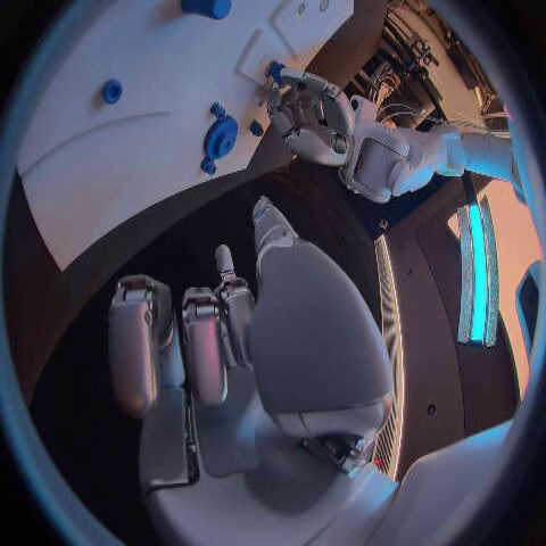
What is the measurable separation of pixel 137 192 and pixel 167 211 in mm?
94

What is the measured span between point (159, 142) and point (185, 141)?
0.132 feet

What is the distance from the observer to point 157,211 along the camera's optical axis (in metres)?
0.201

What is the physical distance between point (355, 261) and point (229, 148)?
5.725 ft

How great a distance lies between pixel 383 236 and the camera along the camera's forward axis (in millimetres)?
2134

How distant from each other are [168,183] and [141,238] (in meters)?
0.093

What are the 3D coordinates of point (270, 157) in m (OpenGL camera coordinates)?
(0.004, 0.309, -0.457)

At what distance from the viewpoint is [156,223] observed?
21.6 cm

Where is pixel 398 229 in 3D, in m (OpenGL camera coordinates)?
(2.157, 0.584, -1.968)

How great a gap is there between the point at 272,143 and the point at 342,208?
1.896 metres

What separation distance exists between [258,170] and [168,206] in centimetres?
33.1

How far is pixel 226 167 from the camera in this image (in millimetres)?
285

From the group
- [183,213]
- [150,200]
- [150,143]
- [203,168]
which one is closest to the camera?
[150,143]

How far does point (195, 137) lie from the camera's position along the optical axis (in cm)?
15.7

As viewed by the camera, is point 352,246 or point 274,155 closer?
point 274,155

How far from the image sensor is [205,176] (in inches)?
9.60

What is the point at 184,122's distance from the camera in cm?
12.7

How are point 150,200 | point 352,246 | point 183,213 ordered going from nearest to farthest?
point 150,200 < point 183,213 < point 352,246

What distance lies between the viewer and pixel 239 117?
0.195m

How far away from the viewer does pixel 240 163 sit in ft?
1.041

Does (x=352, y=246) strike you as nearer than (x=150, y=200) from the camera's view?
No

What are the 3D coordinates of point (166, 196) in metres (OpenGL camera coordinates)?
(-0.154, 0.093, -0.190)

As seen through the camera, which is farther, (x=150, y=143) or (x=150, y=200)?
(x=150, y=200)
